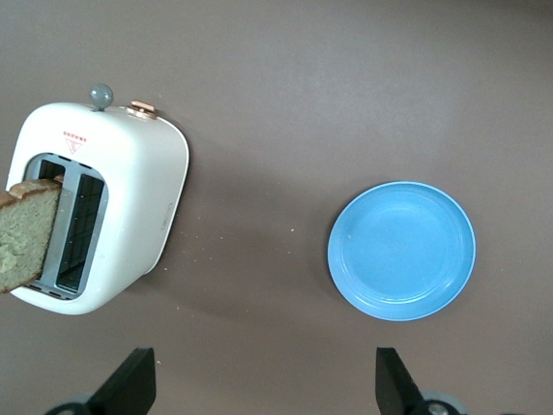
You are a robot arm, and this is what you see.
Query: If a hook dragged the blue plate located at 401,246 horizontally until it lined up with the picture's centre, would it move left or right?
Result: left
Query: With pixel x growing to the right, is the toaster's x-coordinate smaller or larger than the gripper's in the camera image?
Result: smaller
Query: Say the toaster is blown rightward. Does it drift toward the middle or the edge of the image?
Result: the middle
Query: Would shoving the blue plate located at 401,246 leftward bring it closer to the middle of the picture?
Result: yes
